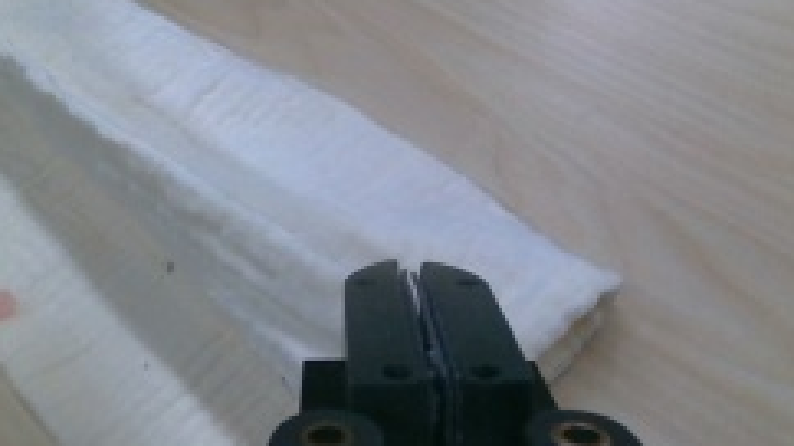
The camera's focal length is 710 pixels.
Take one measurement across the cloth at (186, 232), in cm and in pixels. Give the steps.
Real span ≈ 14.5 cm
Opposite edges: (60, 440), (283, 76)
Span in pixels = sqrt((283 - 60)^2 + (440 - 76)^2) = 427 px
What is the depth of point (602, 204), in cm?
21.3
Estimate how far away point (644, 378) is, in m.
0.18
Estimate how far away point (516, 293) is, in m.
0.18
